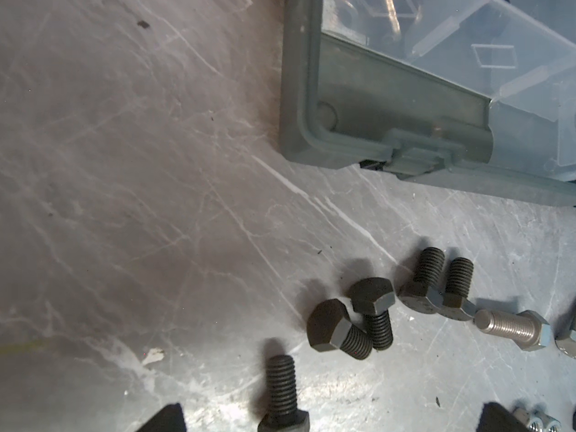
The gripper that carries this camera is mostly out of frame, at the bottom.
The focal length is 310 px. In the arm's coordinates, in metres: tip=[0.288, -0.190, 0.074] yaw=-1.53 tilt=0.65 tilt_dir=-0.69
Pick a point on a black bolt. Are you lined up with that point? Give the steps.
Black bolt: at (282, 405)
Going straight down, the gripper lands at: (279, 366)
Error right in the picture ≈ 0.001 m
Error up in the picture ≈ -0.015 m
Picture right, in the arm's axes = (cos(yaw), sin(yaw)) = (cos(-1.53), sin(-1.53)) = (0.041, -0.999)
Picture up, in the arm's axes = (-sin(yaw), cos(yaw)) = (0.999, 0.041)
Move = error right * picture right + error up * picture up = 0.001 * (0.041, -0.999) + (-0.015) * (0.999, 0.041) = (-0.015, -0.002) m
New position = tip + move = (0.288, -0.190) + (-0.015, -0.002) = (0.273, -0.192) m
Length of the move = sqrt((-0.015)^2 + (-0.002)^2) = 0.015 m
Lined up (within 0.02 m)? 0.015 < 0.02, so yes
